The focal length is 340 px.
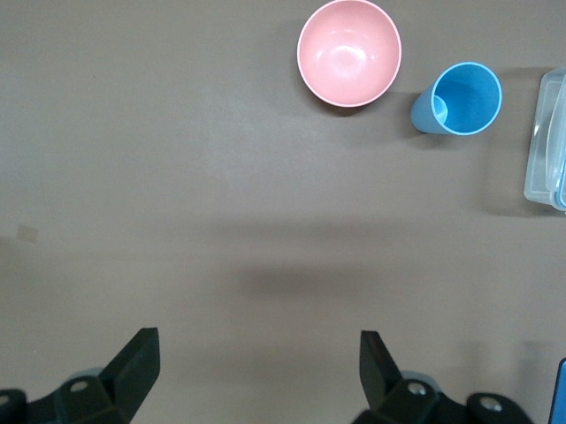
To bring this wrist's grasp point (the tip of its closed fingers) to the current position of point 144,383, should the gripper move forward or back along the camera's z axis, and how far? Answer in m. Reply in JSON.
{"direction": "back", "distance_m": 0.029}

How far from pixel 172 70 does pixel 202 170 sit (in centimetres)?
14.9

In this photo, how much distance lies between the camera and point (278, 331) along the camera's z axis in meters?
0.54

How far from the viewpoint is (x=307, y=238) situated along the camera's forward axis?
521 mm

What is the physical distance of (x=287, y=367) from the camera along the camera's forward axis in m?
0.55

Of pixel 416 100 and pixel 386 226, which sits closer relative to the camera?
pixel 416 100

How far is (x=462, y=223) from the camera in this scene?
0.52 meters

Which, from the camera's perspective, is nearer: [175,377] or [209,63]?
[209,63]

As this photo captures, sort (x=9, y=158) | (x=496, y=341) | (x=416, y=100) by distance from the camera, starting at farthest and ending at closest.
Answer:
(x=496, y=341) → (x=9, y=158) → (x=416, y=100)

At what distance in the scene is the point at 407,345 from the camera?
1.785 ft

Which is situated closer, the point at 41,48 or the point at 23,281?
the point at 41,48

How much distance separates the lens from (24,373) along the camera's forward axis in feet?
1.82

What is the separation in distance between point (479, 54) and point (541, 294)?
38.0 centimetres

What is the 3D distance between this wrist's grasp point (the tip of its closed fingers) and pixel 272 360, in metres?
0.42

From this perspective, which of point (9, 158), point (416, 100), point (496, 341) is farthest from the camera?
point (496, 341)

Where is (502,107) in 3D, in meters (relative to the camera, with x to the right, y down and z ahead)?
(0.317, -0.155, 0.494)

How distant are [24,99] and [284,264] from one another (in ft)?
1.49

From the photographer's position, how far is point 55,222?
1.708ft

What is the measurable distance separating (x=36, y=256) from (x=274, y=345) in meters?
0.40

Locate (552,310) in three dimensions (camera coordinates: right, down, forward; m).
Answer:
(0.422, 0.154, 0.535)

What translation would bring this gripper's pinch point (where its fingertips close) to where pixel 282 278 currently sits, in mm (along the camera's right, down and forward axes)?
(7, 41, 366)

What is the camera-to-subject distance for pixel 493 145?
502 millimetres

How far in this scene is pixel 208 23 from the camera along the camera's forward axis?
1.578 feet

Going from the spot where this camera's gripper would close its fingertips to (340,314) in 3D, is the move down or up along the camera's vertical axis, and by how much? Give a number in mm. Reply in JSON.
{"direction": "down", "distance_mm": 100}

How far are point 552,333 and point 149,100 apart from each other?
0.72 meters

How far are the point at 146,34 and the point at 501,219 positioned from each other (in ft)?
1.94

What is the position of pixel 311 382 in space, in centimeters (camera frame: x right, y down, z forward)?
(4.3, 27.6, 55.4)
